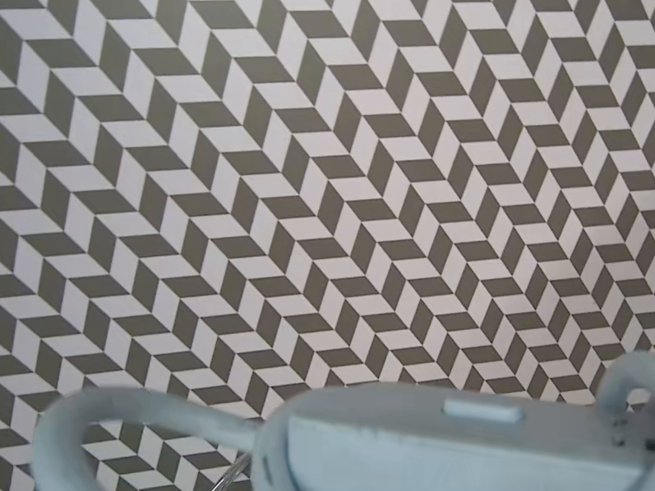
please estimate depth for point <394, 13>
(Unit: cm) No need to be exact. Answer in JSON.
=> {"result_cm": 40}
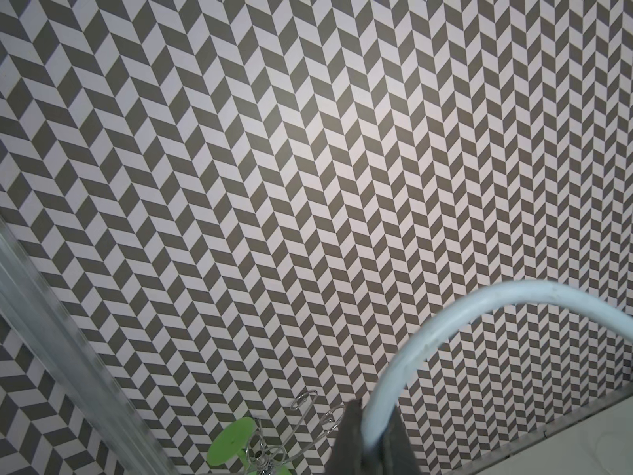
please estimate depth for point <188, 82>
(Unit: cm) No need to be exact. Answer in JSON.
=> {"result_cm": 33}
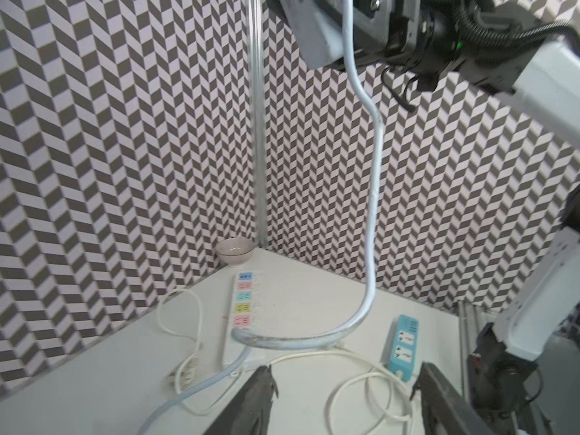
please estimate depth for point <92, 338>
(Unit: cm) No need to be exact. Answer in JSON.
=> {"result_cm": 58}
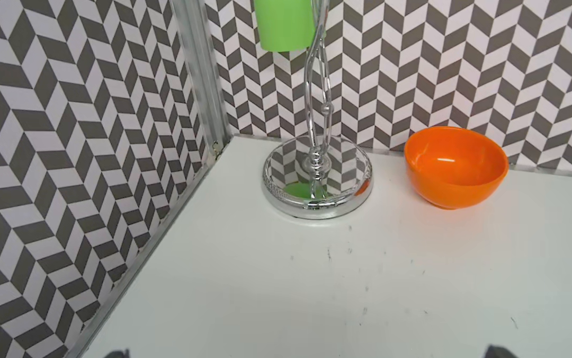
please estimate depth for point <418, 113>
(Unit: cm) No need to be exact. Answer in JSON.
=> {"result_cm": 50}
